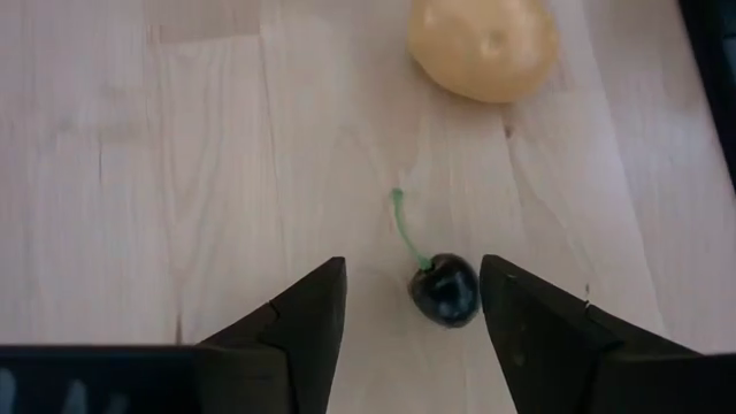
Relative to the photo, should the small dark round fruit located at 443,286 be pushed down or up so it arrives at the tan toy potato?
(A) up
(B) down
(A) up
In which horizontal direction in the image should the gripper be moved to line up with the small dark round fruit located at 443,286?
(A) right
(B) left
(A) right
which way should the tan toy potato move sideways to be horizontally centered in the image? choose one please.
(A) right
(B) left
(B) left
